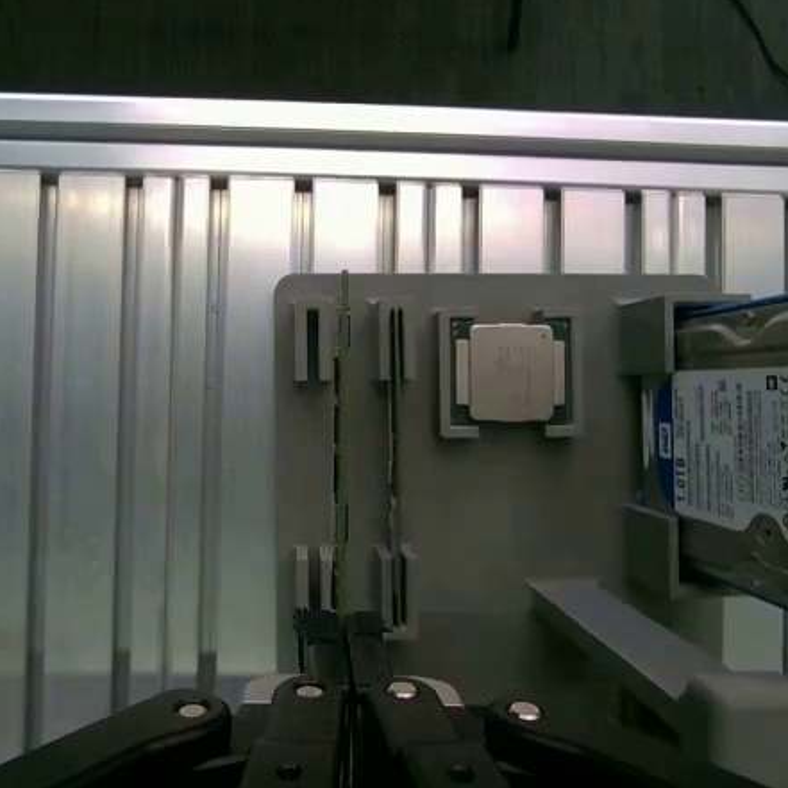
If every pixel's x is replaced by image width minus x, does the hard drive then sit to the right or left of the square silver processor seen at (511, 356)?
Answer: left
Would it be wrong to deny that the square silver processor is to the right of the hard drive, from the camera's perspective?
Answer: no
